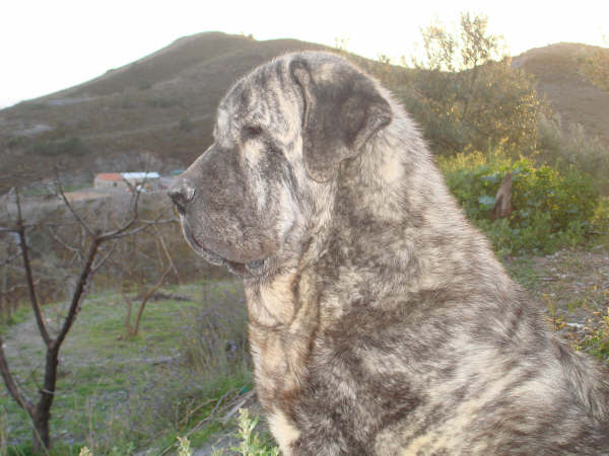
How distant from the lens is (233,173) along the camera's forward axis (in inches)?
93.4

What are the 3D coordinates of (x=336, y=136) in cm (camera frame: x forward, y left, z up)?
(223, -14, 40)

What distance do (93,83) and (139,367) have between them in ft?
203

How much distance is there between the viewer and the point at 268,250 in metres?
2.37

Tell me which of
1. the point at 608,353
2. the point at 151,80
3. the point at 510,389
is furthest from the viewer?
the point at 151,80

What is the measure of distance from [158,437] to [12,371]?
19.3 ft

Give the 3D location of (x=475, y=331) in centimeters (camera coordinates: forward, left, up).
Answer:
(193, -65, -39)

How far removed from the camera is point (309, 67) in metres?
2.46

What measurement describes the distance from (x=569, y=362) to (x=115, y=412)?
22.2 feet

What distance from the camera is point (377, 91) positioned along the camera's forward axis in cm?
230

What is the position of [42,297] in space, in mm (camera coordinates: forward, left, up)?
(15898, 8172, -2165)

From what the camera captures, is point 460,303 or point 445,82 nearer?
point 460,303

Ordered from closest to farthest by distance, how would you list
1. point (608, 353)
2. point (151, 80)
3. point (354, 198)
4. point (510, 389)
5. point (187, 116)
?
point (510, 389) → point (354, 198) → point (608, 353) → point (187, 116) → point (151, 80)

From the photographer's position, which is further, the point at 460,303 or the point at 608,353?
the point at 608,353

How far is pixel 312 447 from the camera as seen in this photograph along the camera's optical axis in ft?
6.39

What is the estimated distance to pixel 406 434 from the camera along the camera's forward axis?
183 cm

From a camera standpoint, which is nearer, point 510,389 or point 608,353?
point 510,389

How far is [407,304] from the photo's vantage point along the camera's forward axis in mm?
1978

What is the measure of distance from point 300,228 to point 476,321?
84 cm

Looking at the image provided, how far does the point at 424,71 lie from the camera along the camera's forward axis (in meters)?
24.3

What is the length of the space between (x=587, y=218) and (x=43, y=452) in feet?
32.9

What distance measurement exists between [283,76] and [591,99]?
39735 mm

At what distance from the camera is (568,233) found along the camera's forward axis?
30.2 ft
